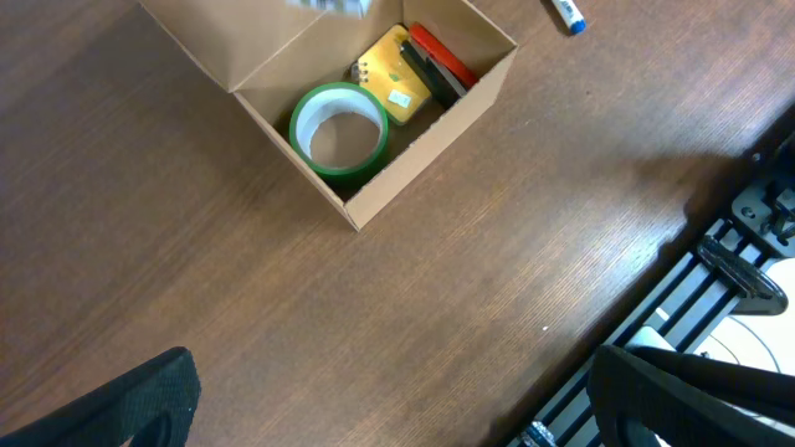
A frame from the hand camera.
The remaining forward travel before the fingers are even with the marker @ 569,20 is 15.8 inches.
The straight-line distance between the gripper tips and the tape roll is 13.1 inches.
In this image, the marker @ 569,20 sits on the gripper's right.
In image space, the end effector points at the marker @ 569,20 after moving up.
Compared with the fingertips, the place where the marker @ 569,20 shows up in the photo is higher.
